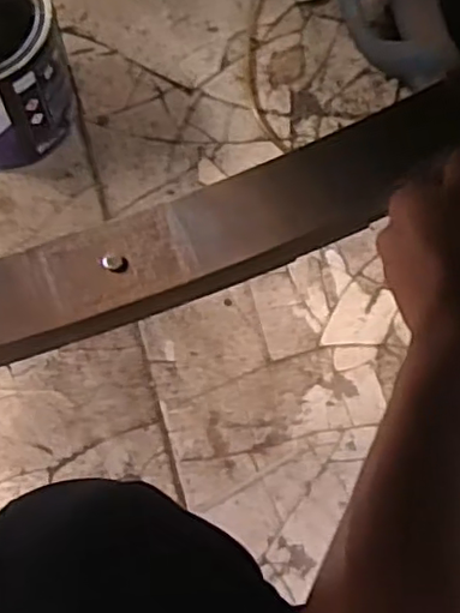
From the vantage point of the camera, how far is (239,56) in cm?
81.8

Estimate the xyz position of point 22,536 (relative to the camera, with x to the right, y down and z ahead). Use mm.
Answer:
(-84, 93, 290)

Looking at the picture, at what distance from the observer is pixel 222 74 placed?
813 mm

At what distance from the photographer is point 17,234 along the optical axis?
2.429 ft

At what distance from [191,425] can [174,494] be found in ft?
0.22

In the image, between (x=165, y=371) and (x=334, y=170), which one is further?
(x=165, y=371)

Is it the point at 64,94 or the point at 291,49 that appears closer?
the point at 64,94

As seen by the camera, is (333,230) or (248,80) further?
(248,80)

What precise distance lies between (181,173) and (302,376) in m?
0.25

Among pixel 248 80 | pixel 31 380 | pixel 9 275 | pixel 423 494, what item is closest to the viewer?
pixel 423 494

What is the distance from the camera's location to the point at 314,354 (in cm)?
72.8

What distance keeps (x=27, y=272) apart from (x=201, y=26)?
46.4 centimetres

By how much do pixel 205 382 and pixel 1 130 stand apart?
310mm

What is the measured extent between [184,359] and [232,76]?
0.32 meters

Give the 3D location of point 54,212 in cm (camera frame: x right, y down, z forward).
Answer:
(-18.0, -9.6, 74.3)

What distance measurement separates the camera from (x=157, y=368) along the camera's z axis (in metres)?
0.71

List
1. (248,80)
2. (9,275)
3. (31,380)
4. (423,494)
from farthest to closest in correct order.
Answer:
(248,80) > (31,380) > (9,275) > (423,494)

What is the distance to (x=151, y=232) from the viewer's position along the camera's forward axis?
1.632ft

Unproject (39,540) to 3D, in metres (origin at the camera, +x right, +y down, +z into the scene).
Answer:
(-0.077, 0.094, 0.290)

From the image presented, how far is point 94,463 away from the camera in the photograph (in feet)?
2.22

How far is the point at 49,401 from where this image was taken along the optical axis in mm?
698

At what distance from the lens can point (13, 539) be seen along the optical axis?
0.950 feet

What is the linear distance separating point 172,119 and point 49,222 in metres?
0.17
